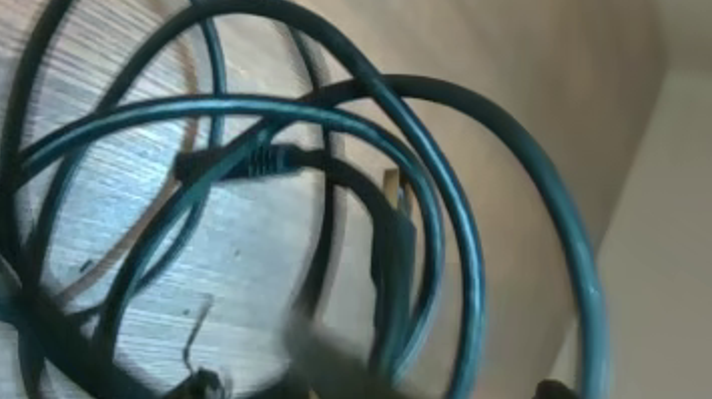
What depth does the camera see pixel [436, 25] at in centimeters? 41.3
How much is the distance from pixel [702, 313] to pixel [560, 101] in centimeters? 39.9
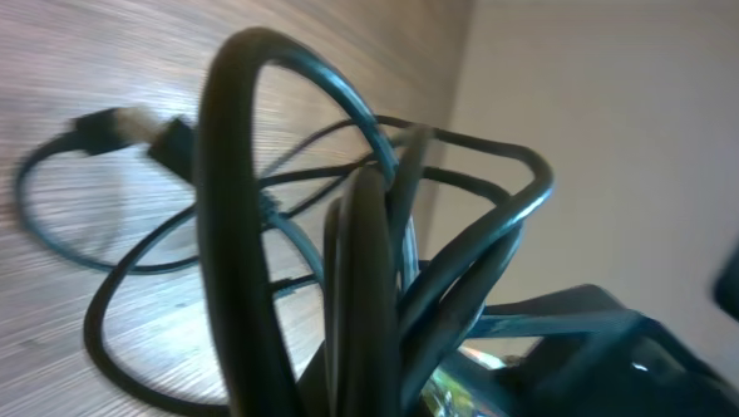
What depth does the camera see pixel [664, 407] at in centimeters? 13.3
How much is the distance from pixel [378, 292] to pixel [664, 407] in centimeters? 12.8
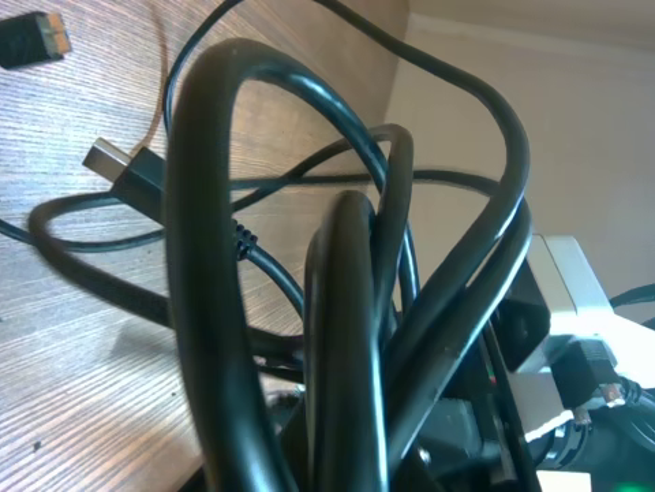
What depth does the camera see pixel [466, 409] at in centimeters? 17.1
How much is the distance from pixel [466, 409] to pixel [198, 32] in centimeters? 30.4
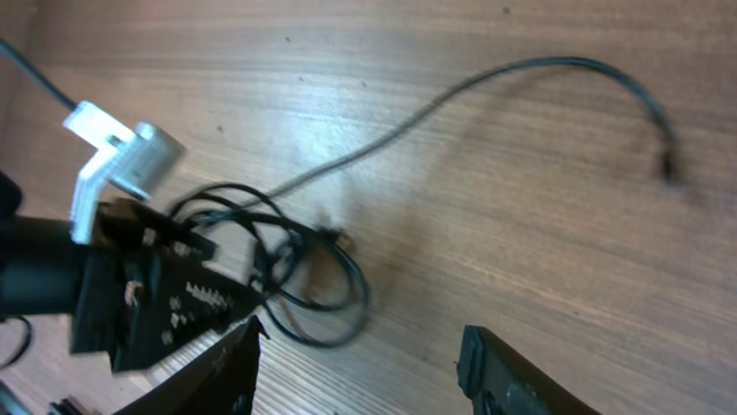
What depth does the camera see pixel [481, 40] at in centimeters? 32.5
How much is the distance from pixel [212, 118] to pixel [280, 23] in centimeters? 13.9
